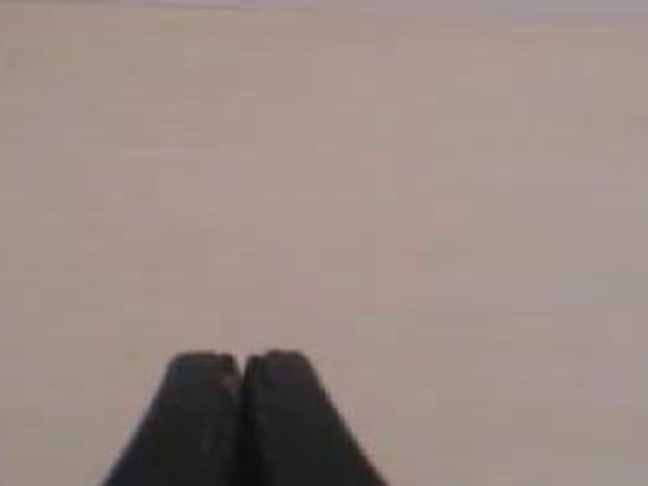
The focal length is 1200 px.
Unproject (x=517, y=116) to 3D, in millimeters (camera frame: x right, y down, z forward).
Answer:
(95, -63, 602)

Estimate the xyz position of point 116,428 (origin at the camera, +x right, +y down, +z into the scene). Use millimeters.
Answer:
(-68, 60, 399)

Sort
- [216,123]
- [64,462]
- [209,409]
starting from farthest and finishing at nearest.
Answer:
[216,123] > [64,462] > [209,409]

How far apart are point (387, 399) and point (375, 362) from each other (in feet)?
0.061

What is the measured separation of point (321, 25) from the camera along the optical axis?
2.224ft

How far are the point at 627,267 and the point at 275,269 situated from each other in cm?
14.3

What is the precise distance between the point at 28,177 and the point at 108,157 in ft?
0.127

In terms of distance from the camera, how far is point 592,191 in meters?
0.548

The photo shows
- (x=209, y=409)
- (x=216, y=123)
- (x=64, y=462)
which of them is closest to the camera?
(x=209, y=409)

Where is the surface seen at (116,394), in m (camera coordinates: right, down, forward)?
(-0.070, 0.051, 0.412)

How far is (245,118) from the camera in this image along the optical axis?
0.583 metres

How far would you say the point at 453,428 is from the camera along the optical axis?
1.361 ft

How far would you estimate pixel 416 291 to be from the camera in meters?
0.475

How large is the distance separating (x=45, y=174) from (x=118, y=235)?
0.058 m

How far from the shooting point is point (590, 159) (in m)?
0.573

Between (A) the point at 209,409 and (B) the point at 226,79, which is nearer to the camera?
(A) the point at 209,409

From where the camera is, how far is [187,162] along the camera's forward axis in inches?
21.40

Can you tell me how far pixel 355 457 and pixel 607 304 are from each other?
1.303 ft

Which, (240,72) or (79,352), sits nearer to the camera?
(79,352)

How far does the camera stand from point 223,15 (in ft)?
2.236

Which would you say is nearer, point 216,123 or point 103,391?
point 103,391

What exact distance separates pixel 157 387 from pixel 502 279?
149 mm

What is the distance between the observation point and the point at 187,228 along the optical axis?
1.638ft
